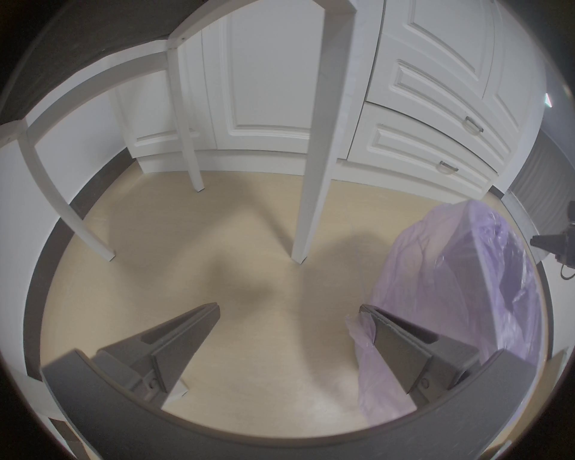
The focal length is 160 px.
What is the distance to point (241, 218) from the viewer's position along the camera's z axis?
376 millimetres

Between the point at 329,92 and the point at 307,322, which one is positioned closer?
the point at 329,92

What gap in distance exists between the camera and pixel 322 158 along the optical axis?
138 mm

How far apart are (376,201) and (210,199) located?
20.32 inches

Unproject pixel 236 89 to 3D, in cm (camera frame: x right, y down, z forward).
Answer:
(-12.5, -34.9, 29.3)

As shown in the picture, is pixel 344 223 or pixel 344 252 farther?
pixel 344 223

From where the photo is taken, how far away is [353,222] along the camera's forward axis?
393 millimetres

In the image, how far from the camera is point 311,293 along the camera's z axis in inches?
10.79

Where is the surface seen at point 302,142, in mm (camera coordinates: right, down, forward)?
(45, -250, 406)

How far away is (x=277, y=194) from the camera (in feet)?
1.449

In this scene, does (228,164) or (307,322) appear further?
(228,164)

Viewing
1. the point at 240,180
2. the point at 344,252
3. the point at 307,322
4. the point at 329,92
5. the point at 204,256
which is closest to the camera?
the point at 329,92

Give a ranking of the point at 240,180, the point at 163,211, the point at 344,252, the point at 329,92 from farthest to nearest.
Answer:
the point at 240,180 → the point at 163,211 → the point at 344,252 → the point at 329,92

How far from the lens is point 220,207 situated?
0.394 metres

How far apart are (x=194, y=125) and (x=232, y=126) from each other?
12.1cm

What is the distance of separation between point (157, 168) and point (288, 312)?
0.687m

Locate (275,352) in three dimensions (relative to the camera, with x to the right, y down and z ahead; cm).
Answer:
(-1.9, 19.6, 20.8)

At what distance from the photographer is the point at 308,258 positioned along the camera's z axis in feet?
1.049

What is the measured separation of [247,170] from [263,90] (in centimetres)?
25.6

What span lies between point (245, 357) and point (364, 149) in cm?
56.8

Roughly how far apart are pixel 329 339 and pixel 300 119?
0.494 m

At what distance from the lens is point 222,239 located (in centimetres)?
33.4

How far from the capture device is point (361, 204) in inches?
17.37
